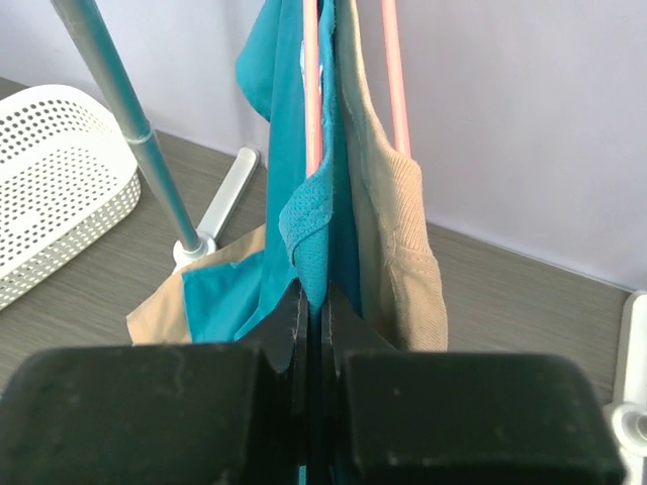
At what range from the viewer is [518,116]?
15.96 inches

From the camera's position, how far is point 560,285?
56.5cm

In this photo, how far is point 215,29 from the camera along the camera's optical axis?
17.39 inches

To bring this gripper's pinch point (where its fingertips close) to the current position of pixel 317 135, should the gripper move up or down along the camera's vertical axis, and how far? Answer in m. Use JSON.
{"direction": "up", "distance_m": 0.053}

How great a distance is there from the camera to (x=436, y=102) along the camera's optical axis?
426mm

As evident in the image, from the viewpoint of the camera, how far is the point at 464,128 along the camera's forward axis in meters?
0.44

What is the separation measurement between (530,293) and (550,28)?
357 mm

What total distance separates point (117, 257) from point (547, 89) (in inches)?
21.76

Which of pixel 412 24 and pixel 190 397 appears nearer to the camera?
pixel 190 397

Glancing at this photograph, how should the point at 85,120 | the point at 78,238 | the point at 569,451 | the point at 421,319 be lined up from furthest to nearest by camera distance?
1. the point at 85,120
2. the point at 78,238
3. the point at 421,319
4. the point at 569,451

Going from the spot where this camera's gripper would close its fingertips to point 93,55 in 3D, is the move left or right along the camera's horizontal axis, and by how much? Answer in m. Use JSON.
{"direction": "left", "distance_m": 0.142}

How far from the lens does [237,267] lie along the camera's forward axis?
0.54 metres

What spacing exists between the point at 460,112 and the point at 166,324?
424 mm

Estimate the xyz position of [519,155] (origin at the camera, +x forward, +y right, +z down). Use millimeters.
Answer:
(447, 221, -99)

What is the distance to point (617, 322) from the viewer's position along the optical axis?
0.54 m

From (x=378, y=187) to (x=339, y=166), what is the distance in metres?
0.03

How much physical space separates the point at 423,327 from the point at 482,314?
0.47m

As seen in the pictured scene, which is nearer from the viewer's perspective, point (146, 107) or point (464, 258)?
point (464, 258)

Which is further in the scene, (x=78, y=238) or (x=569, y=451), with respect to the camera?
(x=78, y=238)

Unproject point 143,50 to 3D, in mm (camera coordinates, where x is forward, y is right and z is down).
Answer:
(508, -235, -249)

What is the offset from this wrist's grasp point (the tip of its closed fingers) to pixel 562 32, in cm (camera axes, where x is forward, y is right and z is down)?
(17.3, 19.9, -19.1)

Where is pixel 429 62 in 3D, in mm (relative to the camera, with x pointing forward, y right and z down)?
(388, 103, -177)

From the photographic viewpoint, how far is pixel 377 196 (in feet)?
0.41

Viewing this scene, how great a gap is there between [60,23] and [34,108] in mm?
133

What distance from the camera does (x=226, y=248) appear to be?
21.83 inches

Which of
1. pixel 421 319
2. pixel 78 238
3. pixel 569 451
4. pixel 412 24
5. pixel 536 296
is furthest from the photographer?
pixel 536 296

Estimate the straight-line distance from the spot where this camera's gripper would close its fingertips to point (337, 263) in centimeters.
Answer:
1.4
